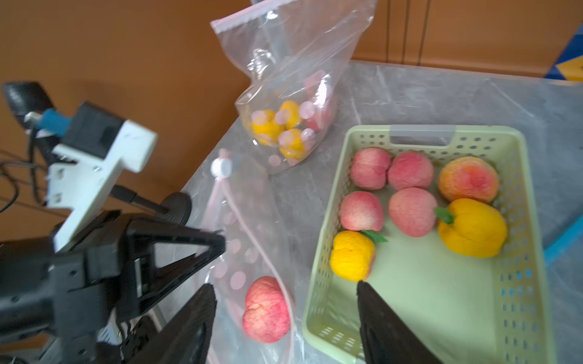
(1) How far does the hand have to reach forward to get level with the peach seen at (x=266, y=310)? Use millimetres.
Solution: 69 millimetres.
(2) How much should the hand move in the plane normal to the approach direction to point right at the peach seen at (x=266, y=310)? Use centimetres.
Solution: 2.1 centimetres to the left; 12.1 centimetres down.
